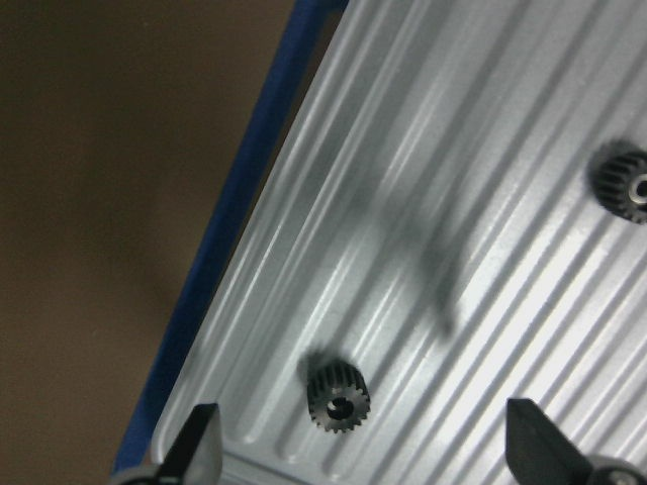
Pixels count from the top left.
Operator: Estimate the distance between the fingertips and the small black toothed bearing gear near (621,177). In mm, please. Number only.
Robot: 111
